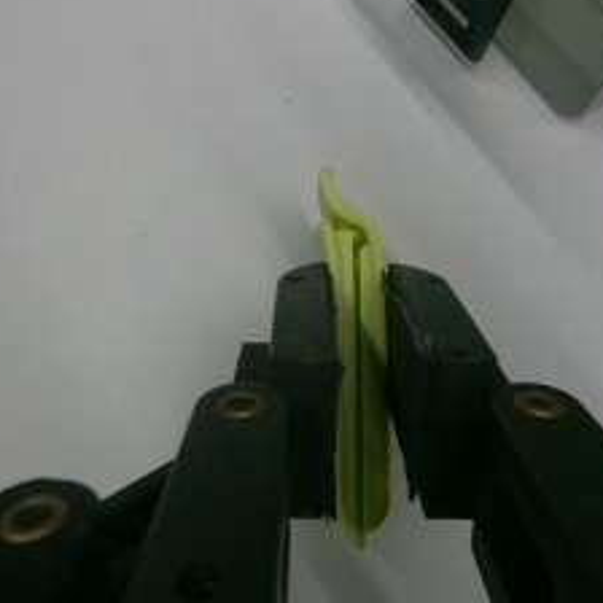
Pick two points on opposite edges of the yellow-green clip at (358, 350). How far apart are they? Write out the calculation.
Real size ≈ 4.8 cm
Edges: (349, 207), (371, 532)
Size in the image = √((371 - 349)² + (532 - 207)²) = 326 px
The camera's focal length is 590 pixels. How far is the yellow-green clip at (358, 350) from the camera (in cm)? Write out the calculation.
Distance from the camera = focal length · real size / size in the image = 590 · 4.8 / 326 = 8.7 cm
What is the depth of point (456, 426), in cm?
7.1
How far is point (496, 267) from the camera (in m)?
0.12
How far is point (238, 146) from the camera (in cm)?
13.4
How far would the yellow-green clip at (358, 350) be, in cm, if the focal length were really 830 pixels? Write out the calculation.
Distance from the camera = focal length · real size / size in the image = 830 · 4.8 / 326 = 12.2 cm
